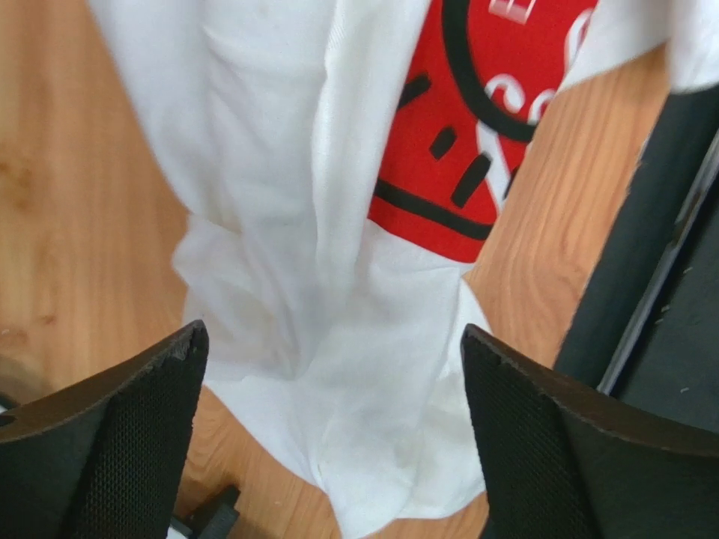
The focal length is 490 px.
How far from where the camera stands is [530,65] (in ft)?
0.52

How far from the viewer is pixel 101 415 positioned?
0.265 ft

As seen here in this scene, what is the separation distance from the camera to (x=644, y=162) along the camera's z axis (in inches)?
8.49

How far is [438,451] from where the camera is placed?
0.805 ft

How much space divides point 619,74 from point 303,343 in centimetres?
16.6

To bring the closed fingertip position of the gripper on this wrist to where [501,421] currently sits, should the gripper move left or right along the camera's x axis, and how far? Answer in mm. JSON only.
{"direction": "right", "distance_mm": 41}

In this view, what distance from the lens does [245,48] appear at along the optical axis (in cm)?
13.3

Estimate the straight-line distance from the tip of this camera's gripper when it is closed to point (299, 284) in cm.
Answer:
2.7

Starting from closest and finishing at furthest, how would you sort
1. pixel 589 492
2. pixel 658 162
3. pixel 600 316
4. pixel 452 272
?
pixel 589 492
pixel 452 272
pixel 658 162
pixel 600 316

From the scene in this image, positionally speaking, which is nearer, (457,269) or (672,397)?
(457,269)

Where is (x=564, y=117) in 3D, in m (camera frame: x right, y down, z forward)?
(0.086, -0.064, 0.208)

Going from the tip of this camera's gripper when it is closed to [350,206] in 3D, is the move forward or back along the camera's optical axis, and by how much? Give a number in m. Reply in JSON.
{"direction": "forward", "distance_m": 0.023}

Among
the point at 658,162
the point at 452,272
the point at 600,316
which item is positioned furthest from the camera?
the point at 600,316

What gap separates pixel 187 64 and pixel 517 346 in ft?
0.63

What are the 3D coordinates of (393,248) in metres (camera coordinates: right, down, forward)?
(0.013, -0.008, 0.188)

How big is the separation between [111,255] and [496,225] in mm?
184

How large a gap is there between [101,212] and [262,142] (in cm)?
12.2

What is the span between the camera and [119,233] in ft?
0.75

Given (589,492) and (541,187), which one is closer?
(589,492)

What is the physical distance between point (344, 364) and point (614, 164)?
144 mm

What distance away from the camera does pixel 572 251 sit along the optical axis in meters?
0.23

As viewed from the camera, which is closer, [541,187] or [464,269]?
[464,269]

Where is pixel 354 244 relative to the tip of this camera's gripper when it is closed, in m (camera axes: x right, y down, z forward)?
(0.006, -0.030, 0.030)

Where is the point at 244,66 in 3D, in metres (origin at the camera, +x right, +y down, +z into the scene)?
(-0.032, -0.057, 0.135)

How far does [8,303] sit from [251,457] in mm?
153

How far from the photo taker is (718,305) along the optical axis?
9.17 inches

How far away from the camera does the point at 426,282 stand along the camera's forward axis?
0.19m
